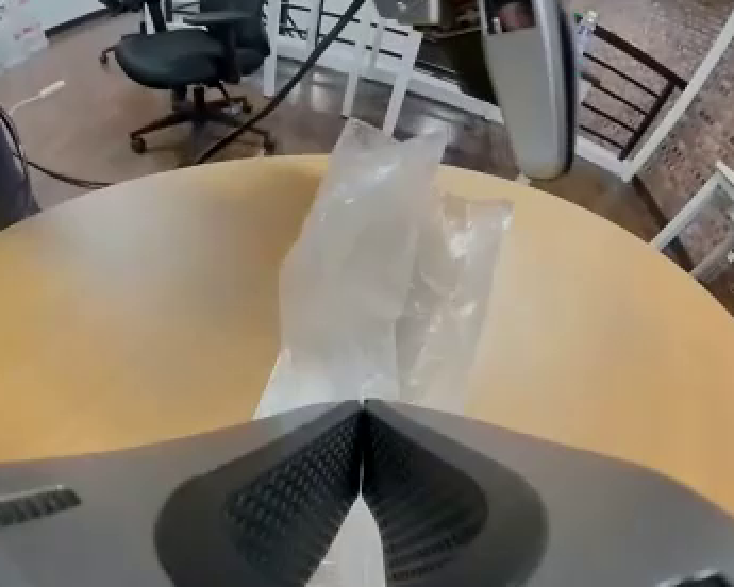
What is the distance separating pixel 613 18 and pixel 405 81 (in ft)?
12.033

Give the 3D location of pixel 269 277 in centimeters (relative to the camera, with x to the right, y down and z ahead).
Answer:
(-5.6, -0.8, 18.0)

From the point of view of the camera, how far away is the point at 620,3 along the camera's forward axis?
7.092 ft

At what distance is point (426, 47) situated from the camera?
197.8 centimetres

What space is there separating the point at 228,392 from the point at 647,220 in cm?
291.8

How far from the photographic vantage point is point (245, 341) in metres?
0.159

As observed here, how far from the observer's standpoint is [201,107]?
46.77 inches

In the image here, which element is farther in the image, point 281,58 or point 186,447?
point 281,58

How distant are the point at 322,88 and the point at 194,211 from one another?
81.93 inches

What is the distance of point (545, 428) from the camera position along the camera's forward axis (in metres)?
0.166

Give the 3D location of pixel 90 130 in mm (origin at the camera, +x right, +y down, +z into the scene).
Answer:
(-1439, -777, 1202)

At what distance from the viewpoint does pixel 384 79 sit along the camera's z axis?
6.795ft

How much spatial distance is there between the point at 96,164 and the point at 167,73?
0.654 meters

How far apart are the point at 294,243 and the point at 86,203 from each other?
152 mm

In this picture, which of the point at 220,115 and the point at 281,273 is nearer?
the point at 281,273

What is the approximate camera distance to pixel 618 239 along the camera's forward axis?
0.954 feet

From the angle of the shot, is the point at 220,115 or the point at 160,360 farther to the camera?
the point at 220,115

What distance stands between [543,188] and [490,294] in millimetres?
1997

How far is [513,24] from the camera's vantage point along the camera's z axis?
10.3cm

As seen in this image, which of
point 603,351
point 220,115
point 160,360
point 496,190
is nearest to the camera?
point 160,360

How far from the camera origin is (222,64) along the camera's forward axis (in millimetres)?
938

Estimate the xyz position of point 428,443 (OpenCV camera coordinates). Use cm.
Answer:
(1.6, 3.9, 8.1)

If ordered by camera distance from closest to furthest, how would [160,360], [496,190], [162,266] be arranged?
1. [160,360]
2. [162,266]
3. [496,190]
